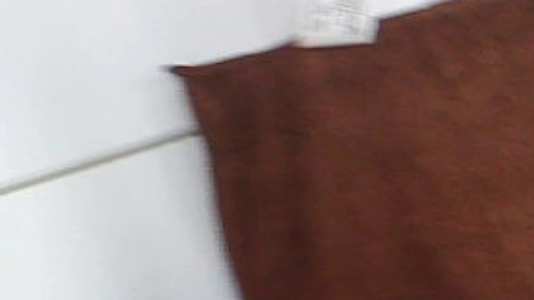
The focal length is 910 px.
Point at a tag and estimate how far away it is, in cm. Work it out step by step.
Location: (339, 6)
Edges: (302, 6), (372, 6)
Size in pixels = 372 - 302 = 70 px
Actual size ≈ 2.8 cm
Distance = focal length × actual size / size in pixels = 910 × 2.8 / 70 = 36.4 cm
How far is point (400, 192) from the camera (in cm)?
34.3
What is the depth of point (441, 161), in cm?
34.6
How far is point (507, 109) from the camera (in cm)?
35.0
